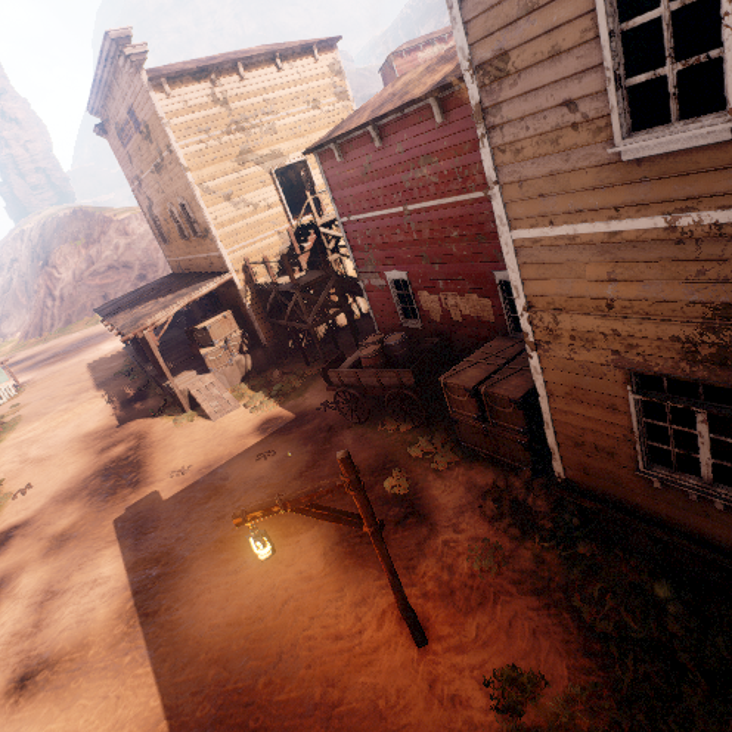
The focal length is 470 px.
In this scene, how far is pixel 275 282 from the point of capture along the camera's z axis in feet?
55.4

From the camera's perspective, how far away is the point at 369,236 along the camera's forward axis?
13.2 meters

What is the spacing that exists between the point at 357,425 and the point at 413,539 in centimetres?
467

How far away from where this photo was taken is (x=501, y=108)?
5025 mm

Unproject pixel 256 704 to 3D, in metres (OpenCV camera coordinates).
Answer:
(-1.60, 4.88, 7.05)

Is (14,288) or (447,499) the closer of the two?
(447,499)

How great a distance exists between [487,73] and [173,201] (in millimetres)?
17863

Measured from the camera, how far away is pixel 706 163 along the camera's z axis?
386 centimetres

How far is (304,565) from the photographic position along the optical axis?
9.11m

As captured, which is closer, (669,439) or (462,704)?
(669,439)

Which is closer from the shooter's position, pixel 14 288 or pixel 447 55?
pixel 447 55

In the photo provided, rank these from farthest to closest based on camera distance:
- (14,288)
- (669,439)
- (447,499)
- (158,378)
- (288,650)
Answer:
(14,288) > (158,378) > (447,499) > (288,650) > (669,439)

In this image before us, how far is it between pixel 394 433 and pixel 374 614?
503 centimetres

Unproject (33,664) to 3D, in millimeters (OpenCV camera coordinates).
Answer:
(-6360, 5683, 9222)

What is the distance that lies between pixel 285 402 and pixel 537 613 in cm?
1084

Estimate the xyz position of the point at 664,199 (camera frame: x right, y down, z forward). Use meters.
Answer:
(2.70, -1.51, 4.24)

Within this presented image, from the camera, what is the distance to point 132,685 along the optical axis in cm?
806

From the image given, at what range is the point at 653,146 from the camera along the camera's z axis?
4051mm

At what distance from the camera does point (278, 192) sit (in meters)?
18.7

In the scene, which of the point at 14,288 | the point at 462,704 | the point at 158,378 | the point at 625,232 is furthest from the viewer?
the point at 14,288

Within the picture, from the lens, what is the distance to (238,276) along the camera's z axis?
721 inches

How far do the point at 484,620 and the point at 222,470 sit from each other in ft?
28.3

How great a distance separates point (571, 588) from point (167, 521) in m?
9.45
